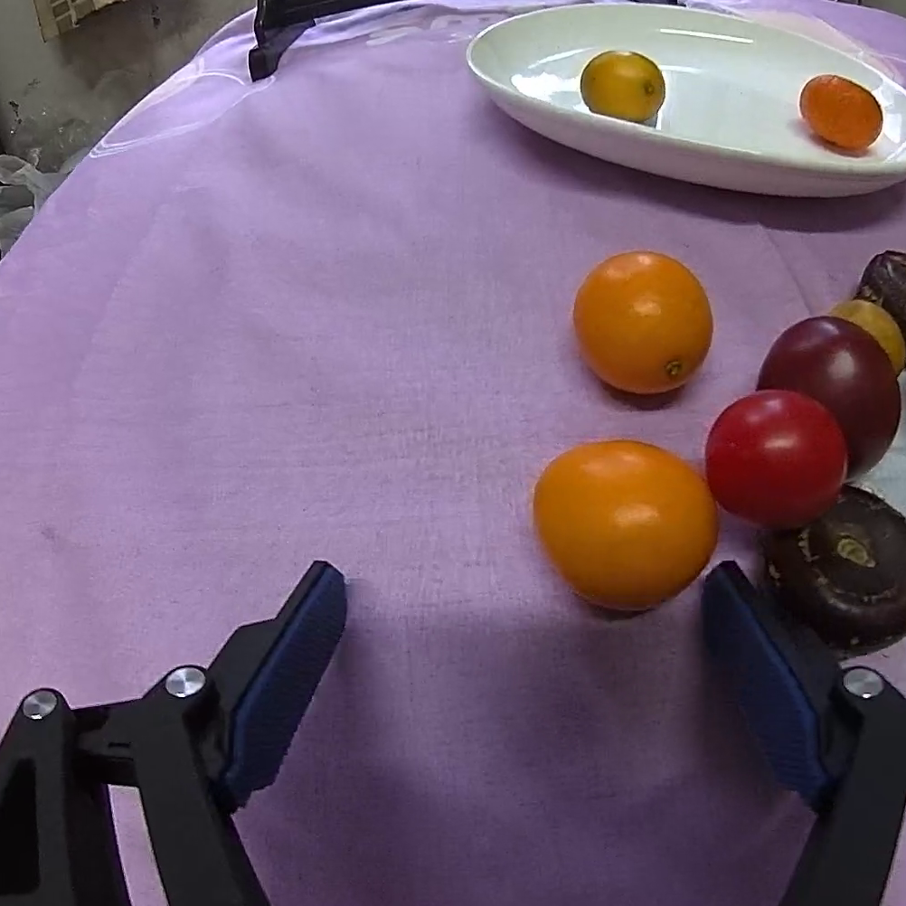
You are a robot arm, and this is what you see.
Toward the purple cloth near <277, 335>: must the orange near <623, 511> shift left or right in the frame?
Options: left | right
left
For grasp planning: is the width of the orange near <623, 511> less than 1.8 centimetres?
Options: Yes | No
No
Going by the image alone, is the white plate near <729, 127> on the right or the left of the purple cloth near <277, 335>?
Options: left | right
right
relative to the white plate near <729, 127>, is the orange near <623, 511> down or up in the photo
Options: up | down
down
quick depth q: does the orange near <623, 511> need to go farther from the cam or closer to the cam to get to the purple cloth near <277, 335>?
Options: closer | farther
farther
camera-relative depth of the white plate near <729, 127> versus the orange near <623, 511>: closer or farther?
Options: farther | closer
farther
Toward the white plate near <729, 127> in the image: is the purple cloth near <277, 335> moved up or down?
Options: down | up
up
